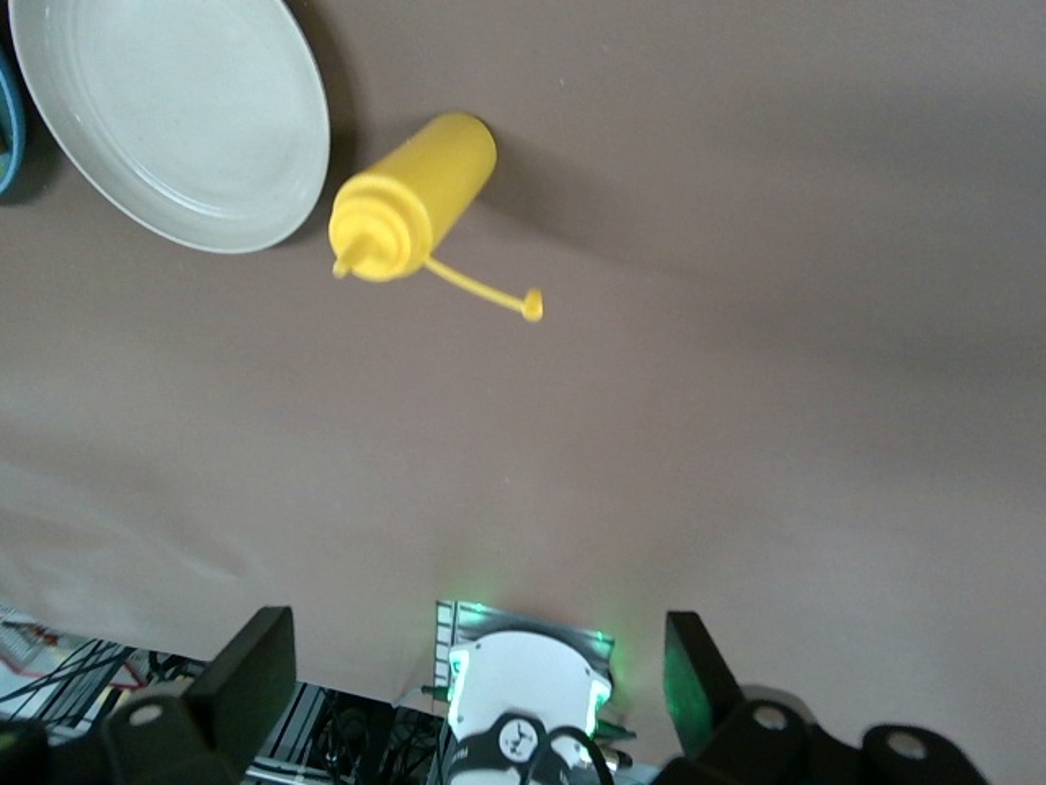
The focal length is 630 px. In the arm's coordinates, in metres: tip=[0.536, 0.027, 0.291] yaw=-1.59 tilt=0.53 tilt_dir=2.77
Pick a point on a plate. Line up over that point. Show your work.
Plate: at (187, 105)
Going straight down, the gripper lands at: (597, 225)
Offset right in the image ≈ -0.267 m
Offset up in the image ≈ 0.064 m
Image right, in the arm's axes = (cos(yaw), sin(yaw)) = (cos(-1.59), sin(-1.59)) = (-0.019, -1.000)
Image up, in the arm's axes = (-sin(yaw), cos(yaw)) = (1.000, -0.019)
Move = offset right * image right + offset up * image up = -0.267 * (-0.019, -1.000) + 0.064 * (1.000, -0.019) = (0.069, 0.266) m
New position = tip + move = (0.536, 0.027) + (0.069, 0.266) = (0.605, 0.293) m
Distance to move = sqrt(0.069^2 + 0.266^2) = 0.275 m
Already lined up (within 0.02 m)? 0.275 >= 0.02, so no
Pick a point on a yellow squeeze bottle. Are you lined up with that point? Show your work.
Yellow squeeze bottle: at (401, 205)
Going straight down, the gripper lands at: (597, 225)
Offset right in the image ≈ -0.076 m
Offset up in the image ≈ 0.053 m
Image right, in the arm's axes = (cos(yaw), sin(yaw)) = (cos(-1.59), sin(-1.59)) = (-0.019, -1.000)
Image up, in the arm's axes = (-sin(yaw), cos(yaw)) = (1.000, -0.019)
Move = offset right * image right + offset up * image up = -0.076 * (-0.019, -1.000) + 0.053 * (1.000, -0.019) = (0.054, 0.075) m
New position = tip + move = (0.536, 0.027) + (0.054, 0.075) = (0.590, 0.102) m
Distance to move = sqrt(0.054^2 + 0.075^2) = 0.092 m
Lined up (within 0.02 m)? 0.092 >= 0.02, so no
